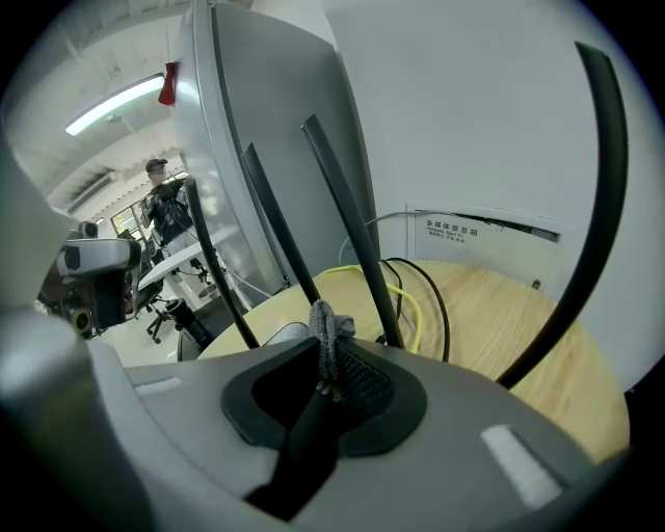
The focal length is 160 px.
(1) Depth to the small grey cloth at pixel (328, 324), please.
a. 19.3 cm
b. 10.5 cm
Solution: b.
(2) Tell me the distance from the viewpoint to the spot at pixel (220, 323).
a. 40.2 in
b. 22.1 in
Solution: b.
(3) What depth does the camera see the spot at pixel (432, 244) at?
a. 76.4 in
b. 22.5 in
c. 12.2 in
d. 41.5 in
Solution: c.
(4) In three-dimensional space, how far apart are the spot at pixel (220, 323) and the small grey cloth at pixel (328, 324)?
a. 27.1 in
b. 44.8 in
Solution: a.
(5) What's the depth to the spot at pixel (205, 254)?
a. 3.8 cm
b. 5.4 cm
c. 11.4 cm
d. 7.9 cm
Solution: c.
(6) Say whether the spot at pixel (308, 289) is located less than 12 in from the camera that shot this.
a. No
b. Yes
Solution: b.
